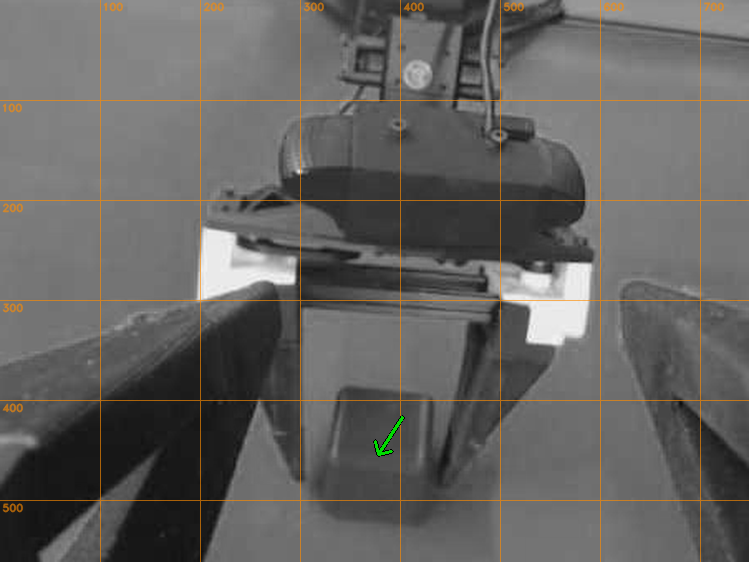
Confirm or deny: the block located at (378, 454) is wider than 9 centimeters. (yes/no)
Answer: No.
